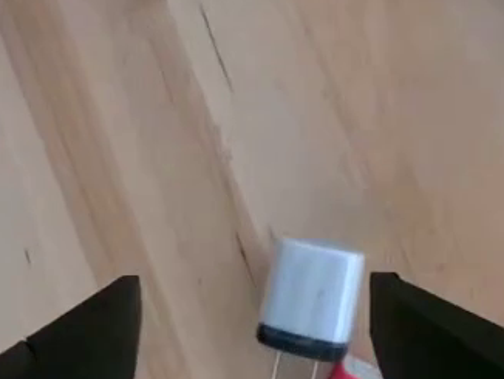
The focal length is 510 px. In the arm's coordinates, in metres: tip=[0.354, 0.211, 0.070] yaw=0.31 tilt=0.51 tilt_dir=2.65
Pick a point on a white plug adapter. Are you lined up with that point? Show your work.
White plug adapter: at (311, 300)
Going straight down, the gripper lands at: (314, 274)
Error right in the picture ≈ -0.001 m
Error up in the picture ≈ -0.008 m
Picture right, in the arm's axes = (cos(yaw), sin(yaw)) = (cos(0.31), sin(0.31)) = (0.952, 0.305)
Picture up, in the arm's axes = (-sin(yaw), cos(yaw)) = (-0.305, 0.952)
Move = error right × picture right + error up × picture up = -0.001 × (0.952, 0.305) + (-0.008) × (-0.305, 0.952) = (0.001, -0.008) m
Goal = tip + move = (0.354, 0.211) + (0.001, -0.008) = (0.355, 0.203) m
Distance to move = √(0.001² + (-0.008)²) = 0.008 m
Lined up (within 0.02 m)? 0.008 < 0.02, so yes
